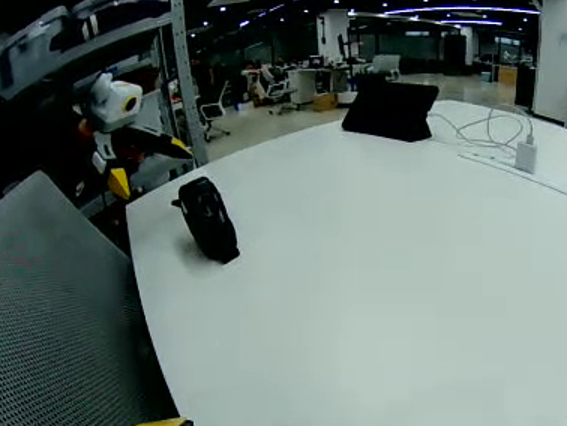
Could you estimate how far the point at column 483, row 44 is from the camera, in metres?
4.86m

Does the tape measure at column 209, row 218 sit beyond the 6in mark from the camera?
yes

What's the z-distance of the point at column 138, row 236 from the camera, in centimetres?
51cm

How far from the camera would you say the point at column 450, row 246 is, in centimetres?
31cm

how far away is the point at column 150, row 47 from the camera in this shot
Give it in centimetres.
150cm

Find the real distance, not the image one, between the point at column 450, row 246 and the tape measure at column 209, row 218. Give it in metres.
0.27m

